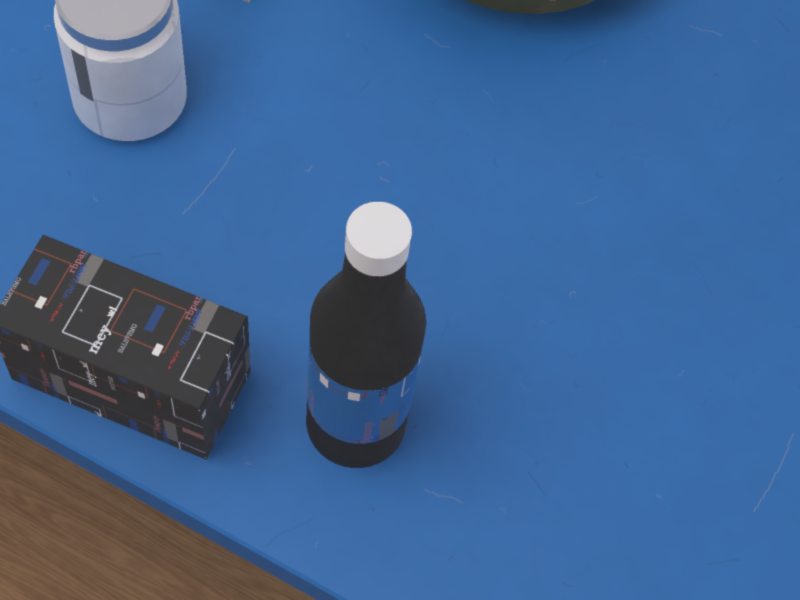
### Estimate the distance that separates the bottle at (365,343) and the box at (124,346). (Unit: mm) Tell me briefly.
About 154 mm apart.

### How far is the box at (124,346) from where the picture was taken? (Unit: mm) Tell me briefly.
Looks like 799 mm.

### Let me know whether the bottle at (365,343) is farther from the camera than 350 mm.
yes

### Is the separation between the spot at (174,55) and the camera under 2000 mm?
yes

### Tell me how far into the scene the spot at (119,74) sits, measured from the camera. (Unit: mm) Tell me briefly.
Estimated at 878 mm.

